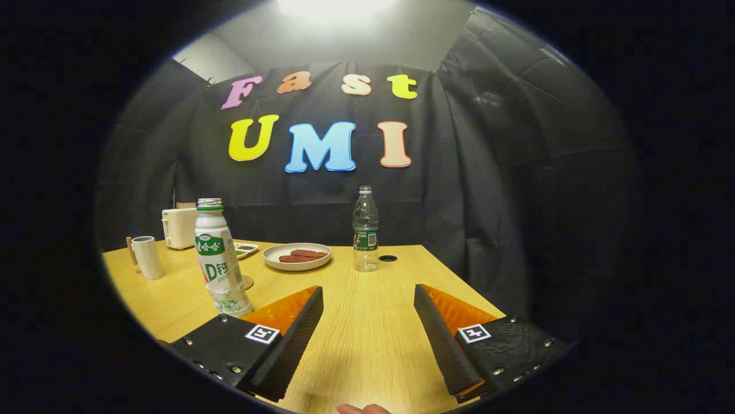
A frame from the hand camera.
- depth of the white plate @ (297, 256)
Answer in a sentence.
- The white plate @ (297, 256) appears at a camera distance of 49.4 cm.
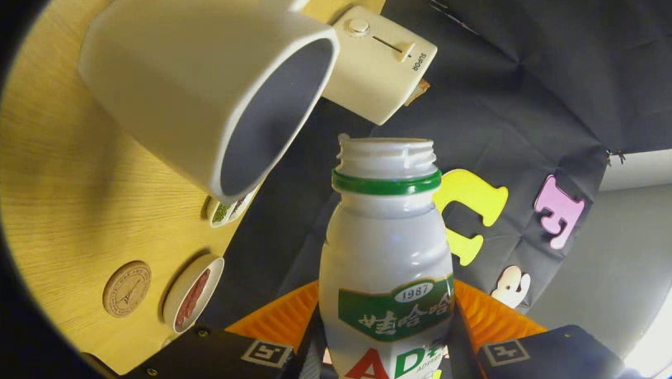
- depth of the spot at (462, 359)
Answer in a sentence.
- The spot at (462, 359) appears at a camera distance of 7.7 cm.
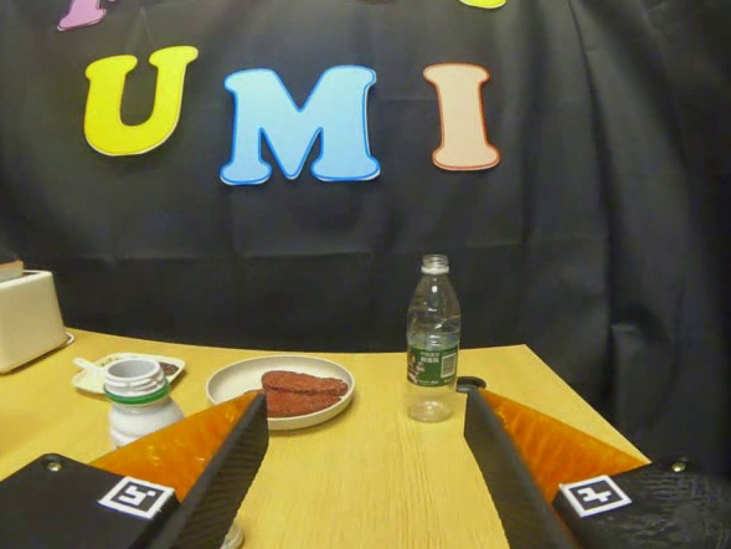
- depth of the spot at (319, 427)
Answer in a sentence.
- The spot at (319, 427) appears at a camera distance of 45.6 cm.
